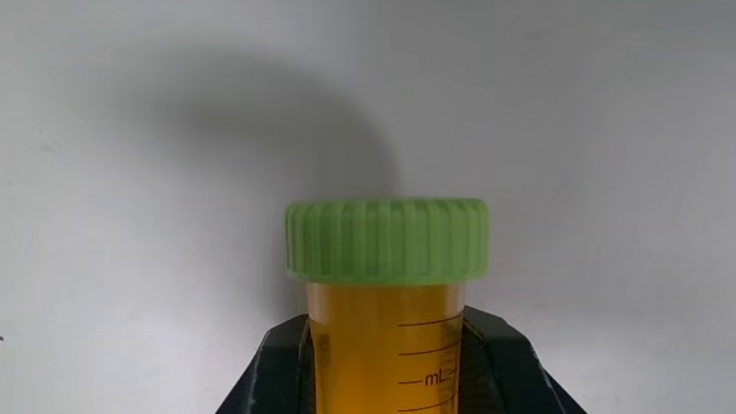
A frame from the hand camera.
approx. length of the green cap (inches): 1.4
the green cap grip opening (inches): 0.5
